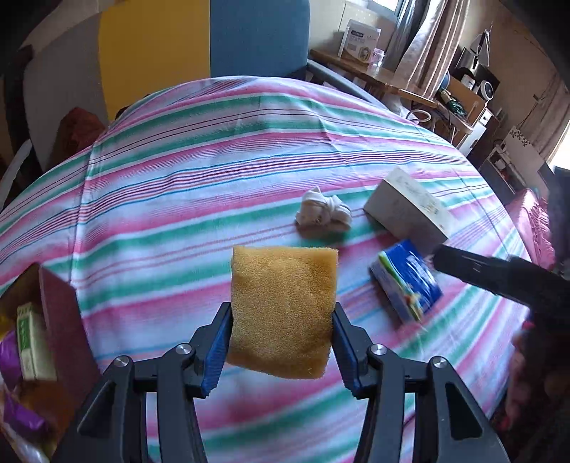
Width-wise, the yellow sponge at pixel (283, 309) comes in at 5 centimeters.
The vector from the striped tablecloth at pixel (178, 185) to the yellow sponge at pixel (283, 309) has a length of 18 centimeters.
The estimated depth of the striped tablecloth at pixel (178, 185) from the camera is 21 centimeters.
